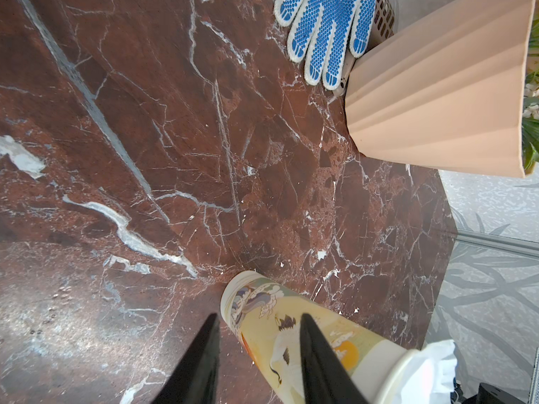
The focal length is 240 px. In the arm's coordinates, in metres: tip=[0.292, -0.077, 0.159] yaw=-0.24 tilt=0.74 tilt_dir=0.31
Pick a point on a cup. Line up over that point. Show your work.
Cup: at (263, 332)
Going straight down, the gripper lands at: (156, 238)
Gap right in the image: about 0.058 m
Gap up in the image: about -0.066 m
Image right, in the arm's axes = (cos(yaw), sin(yaw)) = (cos(-0.24), sin(-0.24)) = (0.971, -0.238)
Image up, in the arm's axes = (-sin(yaw), cos(yaw)) = (0.238, 0.971)
Move = gap right * image right + gap up * image up = 0.058 * (0.971, -0.238) + (-0.066) * (0.238, 0.971) = (0.041, -0.078) m
Goal = tip + move = (0.292, -0.077) + (0.041, -0.078) = (0.333, -0.155) m
Length of the move = sqrt(0.041^2 + (-0.078)^2) = 0.088 m
Already lined up (within 0.02 m)? 0.088 >= 0.02, so no
